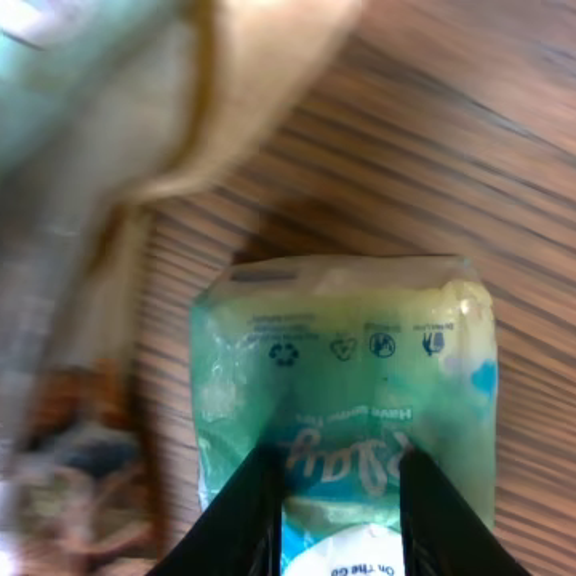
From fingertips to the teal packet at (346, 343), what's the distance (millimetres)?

26 millimeters.

